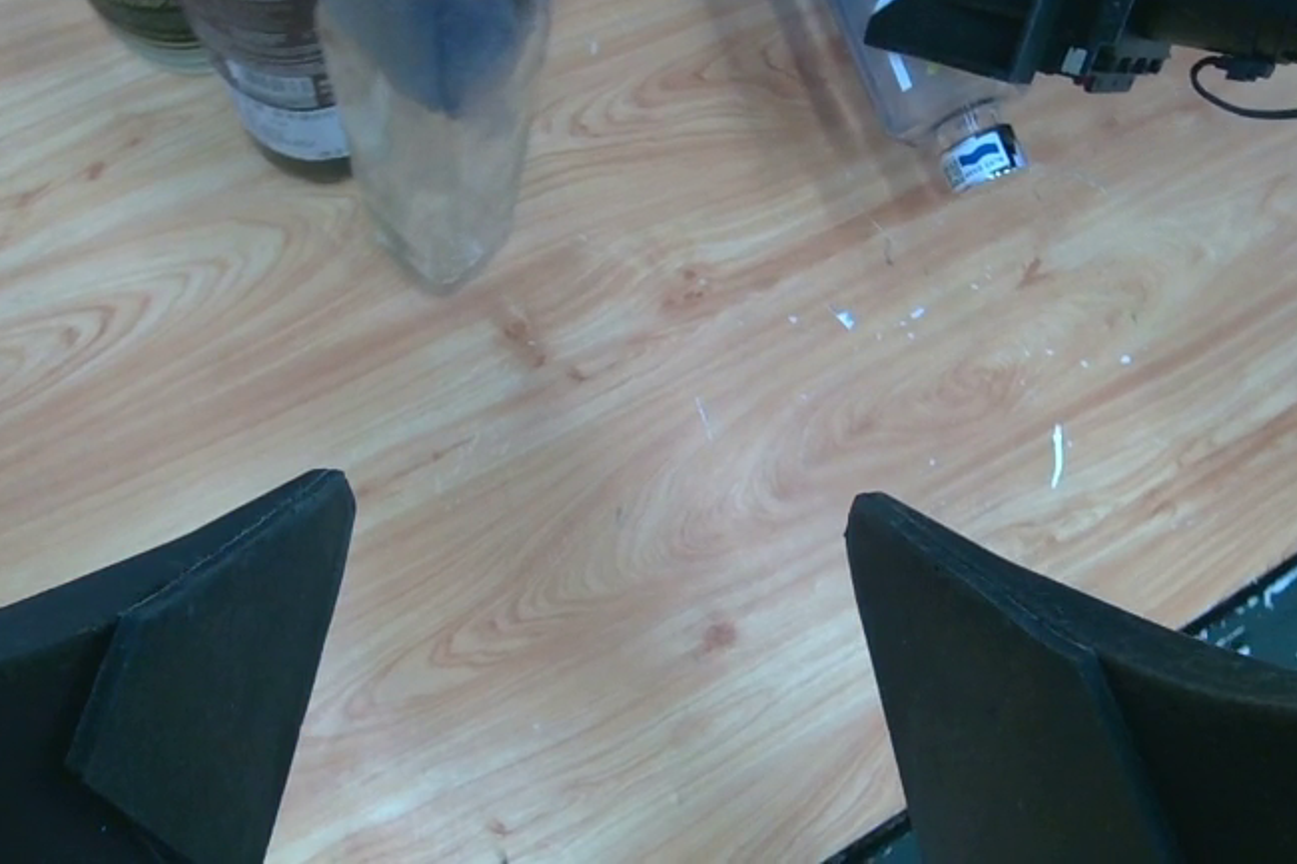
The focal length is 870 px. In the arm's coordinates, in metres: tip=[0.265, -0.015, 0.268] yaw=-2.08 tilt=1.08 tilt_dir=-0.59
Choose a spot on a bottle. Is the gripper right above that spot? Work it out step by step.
Bottle: pixel (433, 4)
Going straight down, the gripper lands at: (519, 544)
Offset right in the image ≈ -0.038 m
Offset up in the image ≈ 0.127 m
Image right, in the arm's axes = (cos(yaw), sin(yaw)) = (cos(-2.08), sin(-2.08)) = (-0.487, -0.873)
Image up, in the arm's axes = (-sin(yaw), cos(yaw)) = (0.873, -0.487)
Move = offset right × image right + offset up × image up = -0.038 × (-0.487, -0.873) + 0.127 × (0.873, -0.487) = (0.129, -0.029) m
Goal = tip + move = (0.265, -0.015) + (0.129, -0.029) = (0.394, -0.044) m
Length of the move = √(0.129² + (-0.029)²) = 0.132 m
Lined up (within 0.02 m)? 0.132 ≥ 0.02, so no
